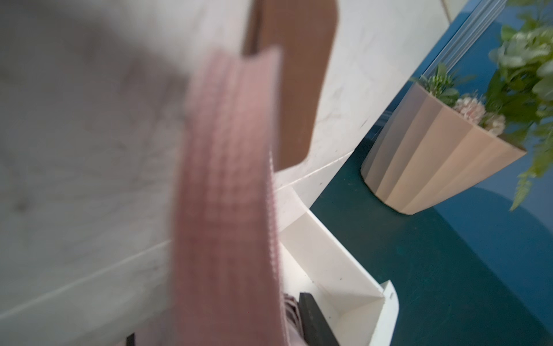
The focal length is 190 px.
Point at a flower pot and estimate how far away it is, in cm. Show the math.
Location: (433, 154)
Edges: (409, 214), (467, 120)
Apparent size = √((467 - 409)² + (214 - 120)²) = 110 px
Real size ≈ 16.6 cm
Distance = focal length · real size / apparent size = 190 · 16.6 / 110 = 28.7 cm
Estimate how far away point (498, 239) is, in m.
0.394
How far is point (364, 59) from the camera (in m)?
0.063
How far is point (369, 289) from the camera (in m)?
0.171
